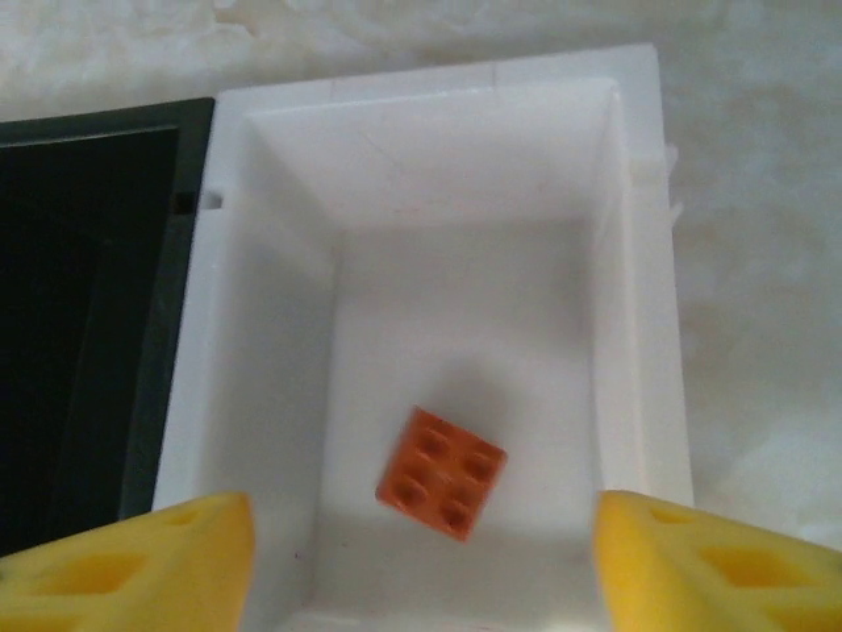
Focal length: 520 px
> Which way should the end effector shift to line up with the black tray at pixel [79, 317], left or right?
left
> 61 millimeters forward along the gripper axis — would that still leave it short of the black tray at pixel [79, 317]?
yes
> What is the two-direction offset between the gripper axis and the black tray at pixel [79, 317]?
left: 153 millimeters; down: 26 millimeters
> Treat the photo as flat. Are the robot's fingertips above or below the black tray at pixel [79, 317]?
below
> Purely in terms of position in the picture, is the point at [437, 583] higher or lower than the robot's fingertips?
lower
